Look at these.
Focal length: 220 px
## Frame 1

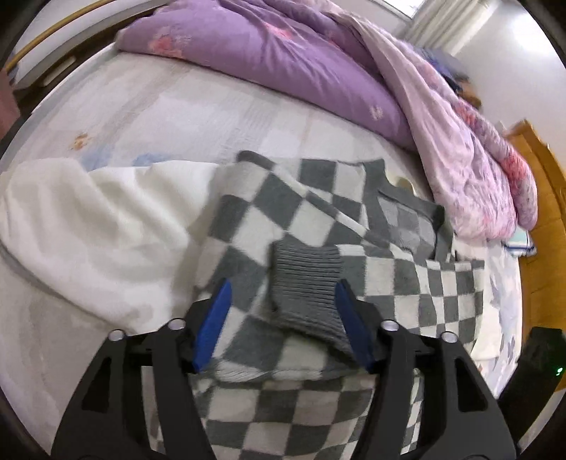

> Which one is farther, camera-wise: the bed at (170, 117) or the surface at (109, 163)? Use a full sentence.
As for the bed at (170, 117) and the surface at (109, 163), the farther away is the bed at (170, 117).
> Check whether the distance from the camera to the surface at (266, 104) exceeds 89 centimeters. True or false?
false
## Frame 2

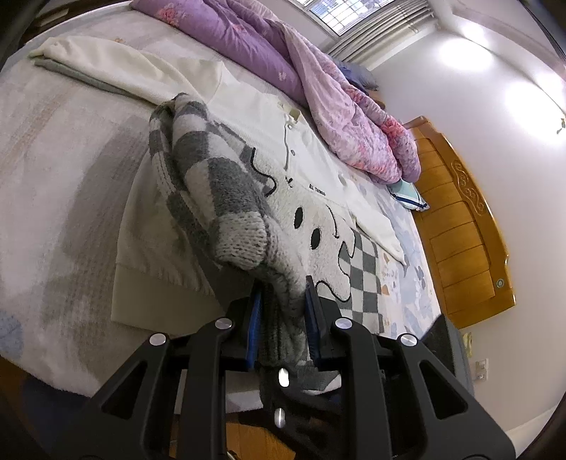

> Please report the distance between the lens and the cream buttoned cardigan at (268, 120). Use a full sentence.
As far as I can tell, the cream buttoned cardigan at (268, 120) is 50.5 centimeters from the camera.
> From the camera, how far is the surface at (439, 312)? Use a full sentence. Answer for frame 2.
Along the camera's viewing axis, the surface at (439, 312) is 100.6 centimeters out.
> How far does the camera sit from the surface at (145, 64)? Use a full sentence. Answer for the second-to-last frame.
The surface at (145, 64) is at a depth of 31.2 centimeters.
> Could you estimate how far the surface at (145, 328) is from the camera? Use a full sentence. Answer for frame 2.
The surface at (145, 328) sits 19.2 centimeters from the camera.
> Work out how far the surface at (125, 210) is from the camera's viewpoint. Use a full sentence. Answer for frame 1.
The range from the camera to the surface at (125, 210) is 20.4 centimeters.
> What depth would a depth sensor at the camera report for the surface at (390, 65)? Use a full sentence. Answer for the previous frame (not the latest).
The z-distance from the camera to the surface at (390, 65) is 40.1 centimeters.
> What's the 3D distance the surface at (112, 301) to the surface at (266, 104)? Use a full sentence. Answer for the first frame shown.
The estimated distance from the surface at (266, 104) to the surface at (112, 301) is 39.4 centimeters.
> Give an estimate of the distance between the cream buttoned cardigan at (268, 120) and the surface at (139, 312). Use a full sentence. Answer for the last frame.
Taking depth into account, the cream buttoned cardigan at (268, 120) and the surface at (139, 312) are 49.9 centimeters apart.
